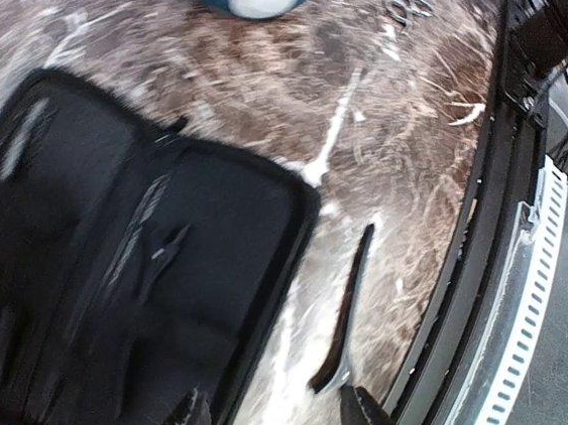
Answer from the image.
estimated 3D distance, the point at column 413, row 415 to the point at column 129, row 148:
0.256 metres
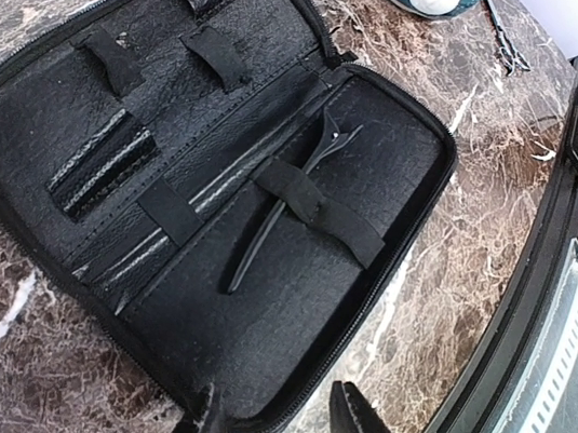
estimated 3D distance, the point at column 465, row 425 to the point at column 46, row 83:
0.311 metres
